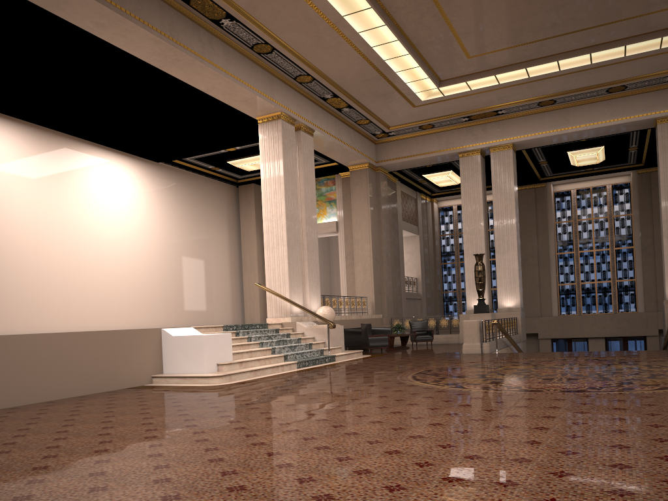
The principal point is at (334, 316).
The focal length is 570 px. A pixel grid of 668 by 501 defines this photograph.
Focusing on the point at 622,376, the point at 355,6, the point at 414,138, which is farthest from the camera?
the point at 414,138

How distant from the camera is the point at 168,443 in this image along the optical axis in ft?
15.6

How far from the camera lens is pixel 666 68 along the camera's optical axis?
1546 cm

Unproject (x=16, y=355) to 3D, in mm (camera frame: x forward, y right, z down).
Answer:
(7776, -4294, 524)

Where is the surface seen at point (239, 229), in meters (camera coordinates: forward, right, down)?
(22.59, -3.70, -3.40)

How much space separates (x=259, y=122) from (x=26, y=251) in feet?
22.1

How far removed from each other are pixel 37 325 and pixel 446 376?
10.8 meters

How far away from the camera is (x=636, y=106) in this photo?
16.7 m

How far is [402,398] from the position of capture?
6.77 meters

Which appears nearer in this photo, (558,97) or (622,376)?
(622,376)

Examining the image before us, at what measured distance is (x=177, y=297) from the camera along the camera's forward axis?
19230mm

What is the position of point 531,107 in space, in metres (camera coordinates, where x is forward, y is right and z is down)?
(17.70, 6.10, -6.44)

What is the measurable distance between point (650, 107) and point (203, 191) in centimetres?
1452

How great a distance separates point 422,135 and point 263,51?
784 cm

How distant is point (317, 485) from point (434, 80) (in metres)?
14.6

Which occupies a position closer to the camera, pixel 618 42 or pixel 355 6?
pixel 355 6

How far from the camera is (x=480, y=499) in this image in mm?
2945

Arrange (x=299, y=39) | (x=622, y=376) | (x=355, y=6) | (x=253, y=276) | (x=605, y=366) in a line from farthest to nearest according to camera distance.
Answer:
(x=253, y=276) → (x=299, y=39) → (x=355, y=6) → (x=605, y=366) → (x=622, y=376)

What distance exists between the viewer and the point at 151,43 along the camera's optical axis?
1086cm

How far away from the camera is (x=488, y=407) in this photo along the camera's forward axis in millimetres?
5814

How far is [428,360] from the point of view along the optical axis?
12.4 m

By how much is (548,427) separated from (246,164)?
53.9 feet

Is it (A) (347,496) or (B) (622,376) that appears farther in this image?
(B) (622,376)
